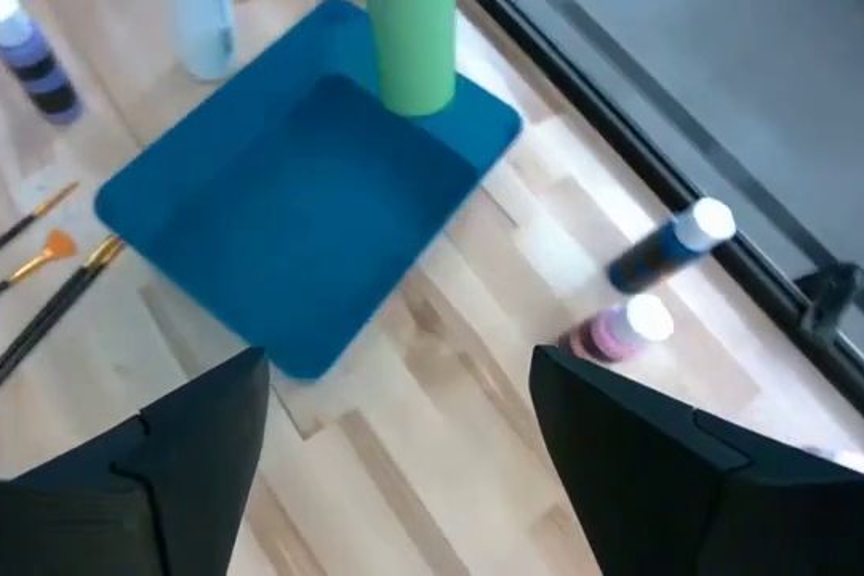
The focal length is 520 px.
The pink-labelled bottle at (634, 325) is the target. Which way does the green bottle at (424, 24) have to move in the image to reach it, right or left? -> right
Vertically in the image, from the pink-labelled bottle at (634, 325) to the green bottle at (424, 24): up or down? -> up
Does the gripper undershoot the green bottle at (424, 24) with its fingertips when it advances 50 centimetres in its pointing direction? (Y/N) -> N
